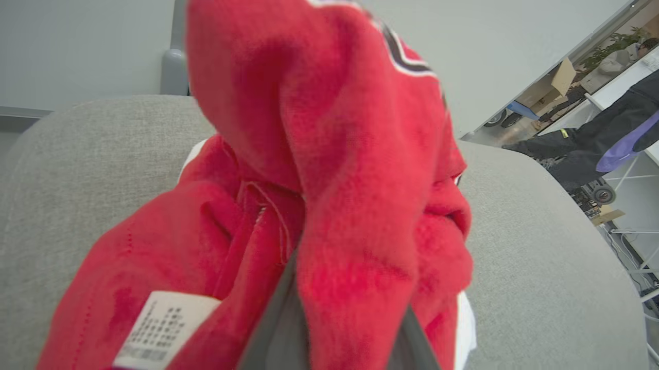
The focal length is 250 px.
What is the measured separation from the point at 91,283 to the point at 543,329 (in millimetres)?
330

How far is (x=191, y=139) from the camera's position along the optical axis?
0.17 m

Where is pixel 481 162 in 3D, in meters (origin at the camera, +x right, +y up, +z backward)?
(0.248, 0.037, -0.411)

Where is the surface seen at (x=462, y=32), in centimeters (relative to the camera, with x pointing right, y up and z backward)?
(29.6, 34.2, -55.4)

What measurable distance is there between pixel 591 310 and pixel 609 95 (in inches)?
135.48

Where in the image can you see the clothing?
(318, 153)

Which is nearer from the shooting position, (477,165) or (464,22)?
(477,165)

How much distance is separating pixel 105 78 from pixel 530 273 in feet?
2.10

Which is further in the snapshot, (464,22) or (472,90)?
(472,90)

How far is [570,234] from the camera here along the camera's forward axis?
42.6 cm

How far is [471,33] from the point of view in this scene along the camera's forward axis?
1.863ft

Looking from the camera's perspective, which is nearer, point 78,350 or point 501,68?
point 78,350

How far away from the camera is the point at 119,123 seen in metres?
0.16

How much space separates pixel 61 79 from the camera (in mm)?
357

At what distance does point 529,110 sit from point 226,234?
2.85 meters

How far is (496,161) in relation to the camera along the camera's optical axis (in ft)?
1.53

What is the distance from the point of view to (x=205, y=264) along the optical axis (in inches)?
4.07

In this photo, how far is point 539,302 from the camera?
9.72 inches
